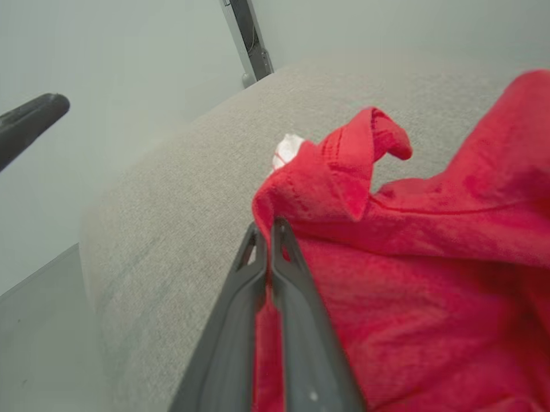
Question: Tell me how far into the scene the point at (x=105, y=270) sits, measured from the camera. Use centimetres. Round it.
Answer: Maybe 27 centimeters.

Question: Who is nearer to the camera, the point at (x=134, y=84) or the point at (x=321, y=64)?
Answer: The point at (x=321, y=64) is nearer.

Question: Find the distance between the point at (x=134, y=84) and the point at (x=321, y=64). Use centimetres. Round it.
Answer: Close to 50 centimeters.

